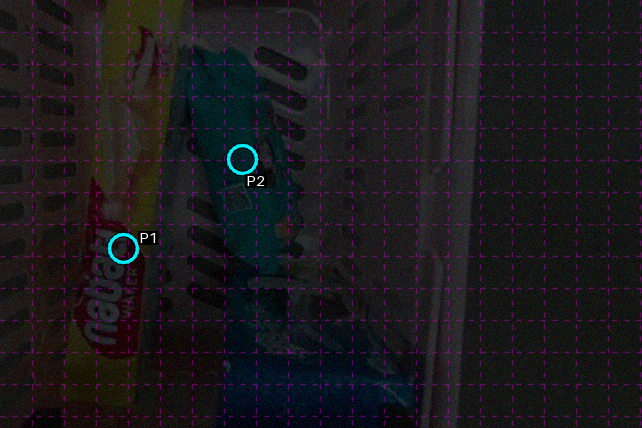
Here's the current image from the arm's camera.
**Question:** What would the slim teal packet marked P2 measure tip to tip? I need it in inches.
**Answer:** 4.9

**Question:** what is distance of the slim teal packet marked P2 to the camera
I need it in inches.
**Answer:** 11.1

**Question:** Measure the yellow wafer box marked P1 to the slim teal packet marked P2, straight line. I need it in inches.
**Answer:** 3.2

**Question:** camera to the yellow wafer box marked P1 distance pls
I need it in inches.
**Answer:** 9.4

